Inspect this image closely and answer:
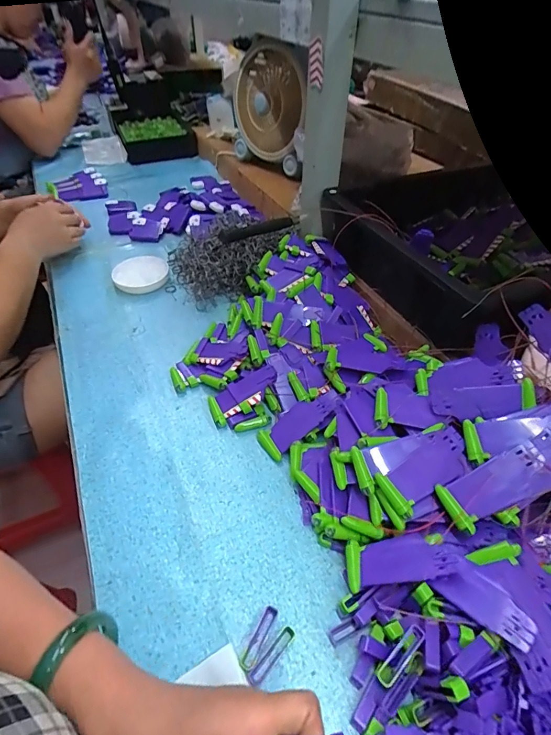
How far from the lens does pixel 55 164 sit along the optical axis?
113.2 cm

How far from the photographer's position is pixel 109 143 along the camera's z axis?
3.960 feet

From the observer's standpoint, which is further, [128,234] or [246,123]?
[246,123]

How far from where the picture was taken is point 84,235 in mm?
750

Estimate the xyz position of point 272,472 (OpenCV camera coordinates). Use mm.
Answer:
(-3, 112, 429)

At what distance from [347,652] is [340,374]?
0.851 feet

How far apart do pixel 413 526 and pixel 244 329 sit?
31.4 cm

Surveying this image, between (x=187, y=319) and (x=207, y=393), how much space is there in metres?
0.156

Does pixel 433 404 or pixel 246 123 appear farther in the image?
pixel 246 123

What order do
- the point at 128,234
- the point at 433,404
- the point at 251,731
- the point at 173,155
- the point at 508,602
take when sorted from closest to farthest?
the point at 251,731
the point at 508,602
the point at 433,404
the point at 128,234
the point at 173,155

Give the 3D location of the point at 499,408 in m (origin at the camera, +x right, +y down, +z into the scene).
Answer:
(0.209, 0.038, 0.375)

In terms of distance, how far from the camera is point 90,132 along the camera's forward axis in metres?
1.294

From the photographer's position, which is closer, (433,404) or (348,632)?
(348,632)

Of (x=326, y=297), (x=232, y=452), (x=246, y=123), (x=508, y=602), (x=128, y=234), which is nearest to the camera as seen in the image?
(x=508, y=602)

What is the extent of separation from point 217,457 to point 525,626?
0.985ft

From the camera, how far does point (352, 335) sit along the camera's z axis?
523 mm

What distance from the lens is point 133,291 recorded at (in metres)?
0.650

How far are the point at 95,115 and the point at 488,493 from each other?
4.686 ft

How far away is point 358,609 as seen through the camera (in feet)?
1.062

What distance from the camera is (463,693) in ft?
0.862

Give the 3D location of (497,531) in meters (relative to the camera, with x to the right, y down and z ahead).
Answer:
(0.184, 0.136, 0.332)

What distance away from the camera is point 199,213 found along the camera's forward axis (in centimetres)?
81.4

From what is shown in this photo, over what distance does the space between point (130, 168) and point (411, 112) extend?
74.2 cm
